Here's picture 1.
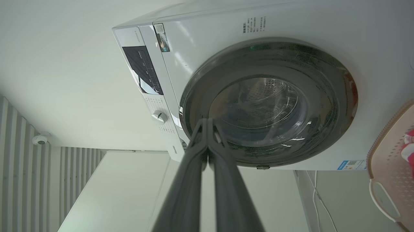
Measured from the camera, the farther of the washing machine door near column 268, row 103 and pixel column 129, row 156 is pixel column 129, row 156.
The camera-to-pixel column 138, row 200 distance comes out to 1.323 m.
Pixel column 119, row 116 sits 1.432 m from the camera.
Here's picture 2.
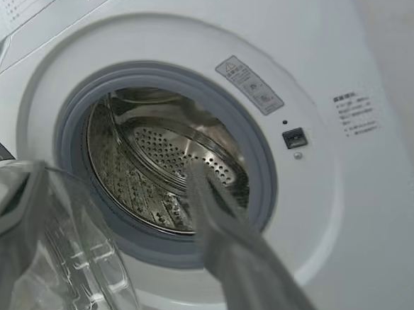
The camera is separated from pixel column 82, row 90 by 0.488 m.
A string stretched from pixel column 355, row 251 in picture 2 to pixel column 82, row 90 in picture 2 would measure 0.410 m.
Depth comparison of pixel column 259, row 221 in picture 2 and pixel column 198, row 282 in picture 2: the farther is pixel column 198, row 282 in picture 2.
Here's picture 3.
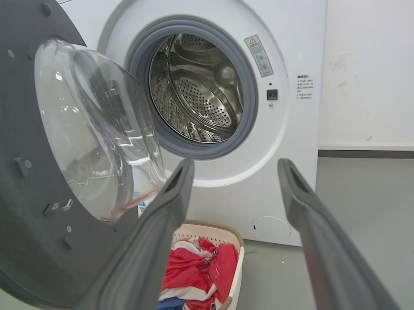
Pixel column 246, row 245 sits 0.688 m from the camera.
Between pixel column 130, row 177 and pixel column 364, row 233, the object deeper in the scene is pixel column 364, row 233.
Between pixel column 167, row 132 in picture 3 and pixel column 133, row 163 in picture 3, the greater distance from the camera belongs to pixel column 167, row 132 in picture 3.
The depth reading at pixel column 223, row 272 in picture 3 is 0.526 m.
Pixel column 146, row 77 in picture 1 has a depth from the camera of 0.478 m.
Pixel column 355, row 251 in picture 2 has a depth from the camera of 0.477 m.
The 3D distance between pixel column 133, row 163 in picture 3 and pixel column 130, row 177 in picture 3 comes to 0.020 m.
